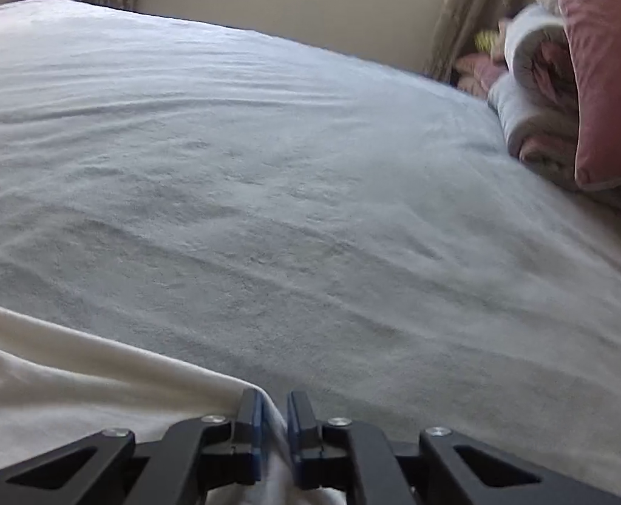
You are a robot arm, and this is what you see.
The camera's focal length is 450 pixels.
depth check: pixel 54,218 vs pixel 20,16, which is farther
pixel 20,16
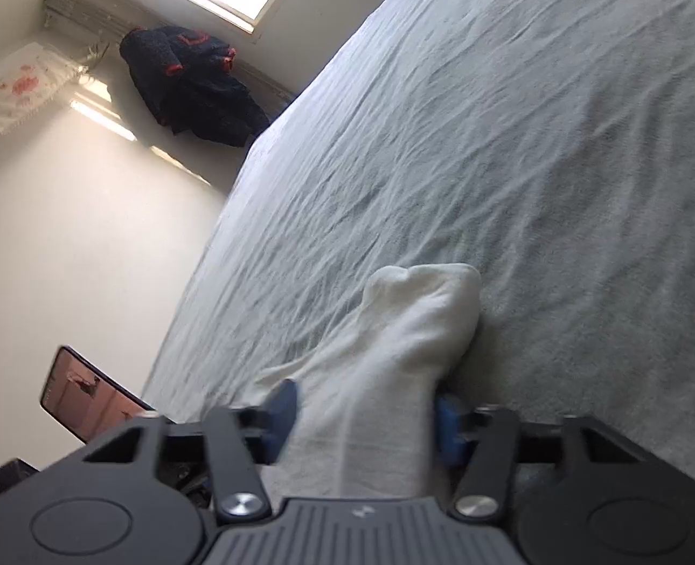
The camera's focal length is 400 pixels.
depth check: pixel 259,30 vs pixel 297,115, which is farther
pixel 259,30
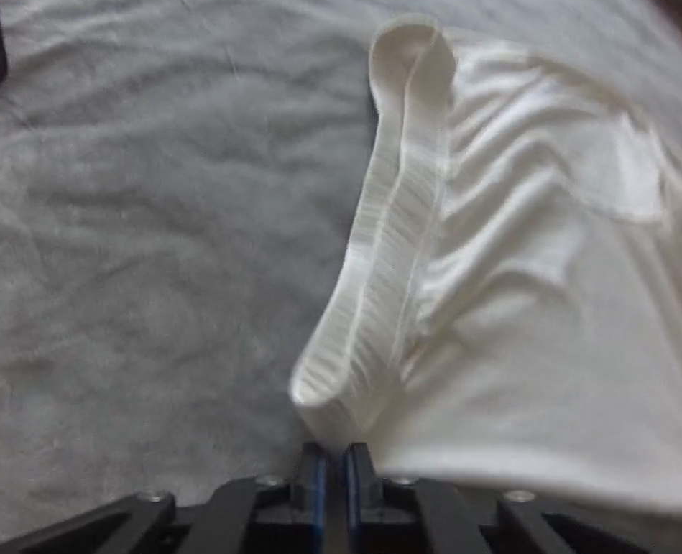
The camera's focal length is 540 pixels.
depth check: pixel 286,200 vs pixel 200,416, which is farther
pixel 286,200
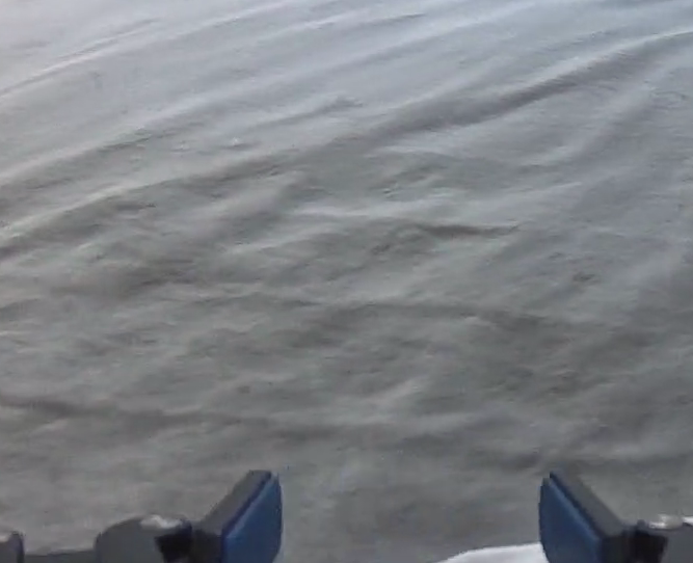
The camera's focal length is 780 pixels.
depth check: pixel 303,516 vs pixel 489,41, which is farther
pixel 489,41
